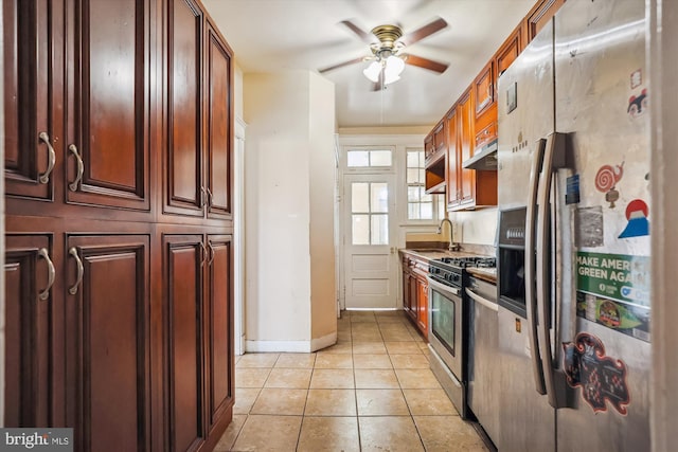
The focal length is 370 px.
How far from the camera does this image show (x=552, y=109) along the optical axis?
109 cm

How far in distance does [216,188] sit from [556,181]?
1.60 metres

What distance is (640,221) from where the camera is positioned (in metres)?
0.76

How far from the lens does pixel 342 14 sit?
99.2 inches

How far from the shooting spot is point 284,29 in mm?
2723

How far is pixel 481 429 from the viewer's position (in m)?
2.09

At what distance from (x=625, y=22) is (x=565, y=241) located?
0.52 metres

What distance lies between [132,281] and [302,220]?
2308mm

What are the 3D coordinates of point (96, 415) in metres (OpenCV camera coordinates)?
(-0.68, 0.53, 1.04)

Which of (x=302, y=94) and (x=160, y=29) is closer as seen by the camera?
(x=160, y=29)

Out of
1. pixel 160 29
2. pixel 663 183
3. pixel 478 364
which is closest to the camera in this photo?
pixel 663 183

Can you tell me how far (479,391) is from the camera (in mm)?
2025

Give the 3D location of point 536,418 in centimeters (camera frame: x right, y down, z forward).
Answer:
(64, 62, 118)

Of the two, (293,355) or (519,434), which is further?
(293,355)

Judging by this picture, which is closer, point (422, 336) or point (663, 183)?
point (663, 183)

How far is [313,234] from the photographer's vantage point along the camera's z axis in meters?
3.54

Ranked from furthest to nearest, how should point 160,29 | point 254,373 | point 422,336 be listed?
point 422,336
point 254,373
point 160,29

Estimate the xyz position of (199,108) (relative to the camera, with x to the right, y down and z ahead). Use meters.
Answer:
(-0.67, -0.56, 1.76)

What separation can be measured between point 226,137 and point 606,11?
6.03 feet

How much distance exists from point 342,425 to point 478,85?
266 cm

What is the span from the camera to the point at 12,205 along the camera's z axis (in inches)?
30.7

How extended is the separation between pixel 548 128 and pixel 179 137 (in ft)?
4.50

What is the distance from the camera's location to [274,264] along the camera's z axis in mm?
3498
